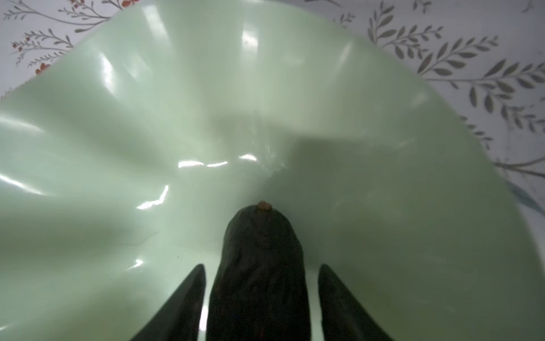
### Tell me the distance from the viewpoint to the dark oval fruit at (259, 283). [centimetres] Round it. Digits only.
7

